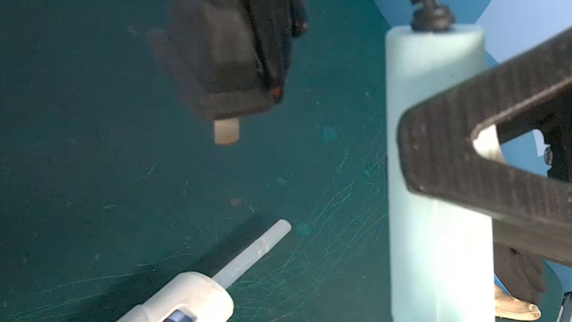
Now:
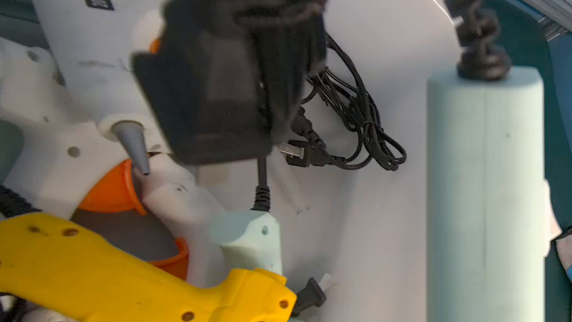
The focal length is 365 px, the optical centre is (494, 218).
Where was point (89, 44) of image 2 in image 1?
out of view
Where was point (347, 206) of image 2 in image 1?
out of view
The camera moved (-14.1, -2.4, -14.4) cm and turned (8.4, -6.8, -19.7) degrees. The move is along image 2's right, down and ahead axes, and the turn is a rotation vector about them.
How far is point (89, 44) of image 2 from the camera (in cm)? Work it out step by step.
In image 1: out of view, so can't triangulate
Depth ≈ 16.0 cm
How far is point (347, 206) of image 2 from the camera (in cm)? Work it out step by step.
In image 1: out of view, so can't triangulate
Depth ≈ 30.9 cm
